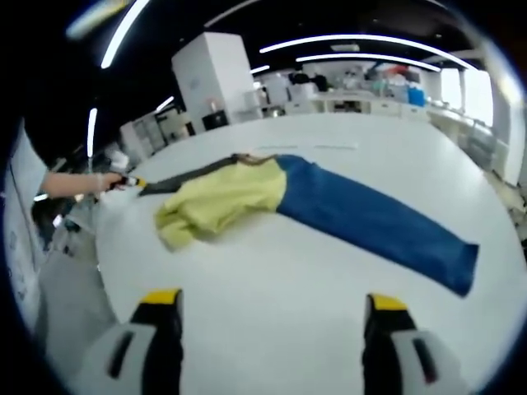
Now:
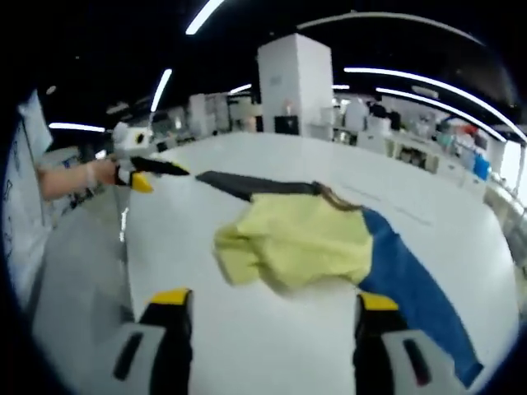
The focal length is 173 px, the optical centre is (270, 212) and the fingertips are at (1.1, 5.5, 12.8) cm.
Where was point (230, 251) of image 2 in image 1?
[166, 227]
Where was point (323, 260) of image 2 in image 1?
[238, 201]
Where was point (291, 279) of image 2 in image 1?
[213, 225]
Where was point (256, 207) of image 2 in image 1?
[182, 189]
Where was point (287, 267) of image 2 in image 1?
[208, 217]
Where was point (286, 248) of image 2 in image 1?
[206, 205]
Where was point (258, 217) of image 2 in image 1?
[182, 193]
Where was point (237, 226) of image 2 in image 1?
[165, 204]
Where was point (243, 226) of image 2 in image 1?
[169, 202]
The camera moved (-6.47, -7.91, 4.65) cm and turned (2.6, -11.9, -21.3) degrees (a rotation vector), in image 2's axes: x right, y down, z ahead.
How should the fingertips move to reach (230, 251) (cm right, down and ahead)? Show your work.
Same point in image 1: (166, 227)
Lens distortion: too large to triangulate
Depth by eye ≈ 24.6 cm
Right of the camera ≈ -5.9 cm
Down from the camera ≈ 5.8 cm
Offset = (right, down, depth) - fingertips = (-5.9, 5.8, 24.6) - (1.1, 5.5, 12.8) = (-7.0, 0.3, 11.8) cm
Is that point where the fingertips would close? no
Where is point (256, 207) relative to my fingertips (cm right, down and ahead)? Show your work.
Same point in image 1: (182, 189)
Lens distortion: too large to triangulate
Depth by eye ≈ 32.8 cm
Right of the camera ≈ -2.7 cm
Down from the camera ≈ -0.8 cm
Offset = (right, down, depth) - fingertips = (-2.7, -0.8, 32.8) - (1.1, 5.5, 12.8) = (-3.8, -6.3, 20.0) cm
Is that point where the fingertips would close? no
